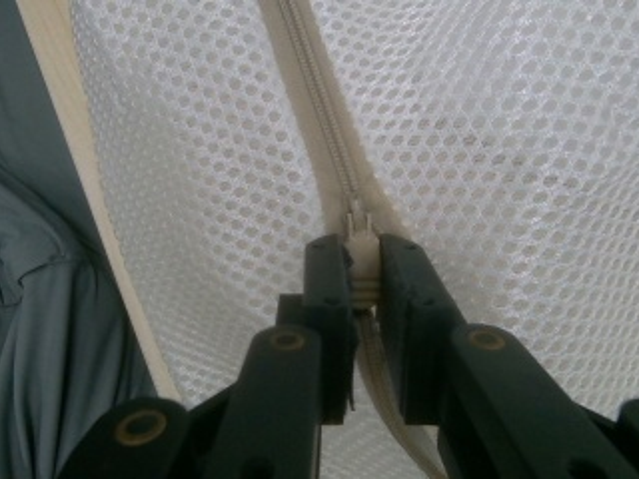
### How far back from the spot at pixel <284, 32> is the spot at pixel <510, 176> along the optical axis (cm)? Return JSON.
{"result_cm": 2.3}

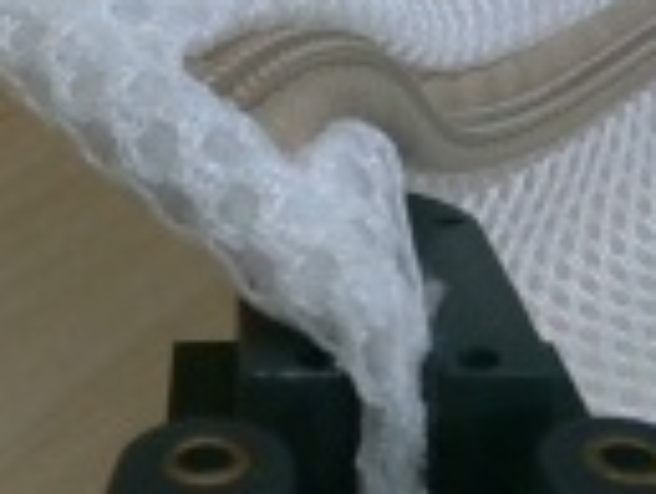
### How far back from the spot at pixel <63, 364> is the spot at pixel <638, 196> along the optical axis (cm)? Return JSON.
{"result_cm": 2.7}

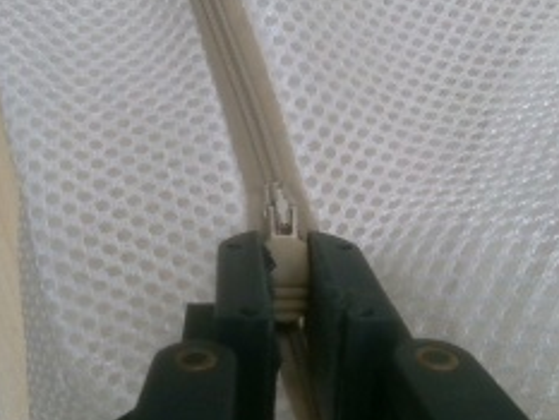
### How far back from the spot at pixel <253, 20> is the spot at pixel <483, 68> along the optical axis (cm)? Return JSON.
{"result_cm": 2.3}

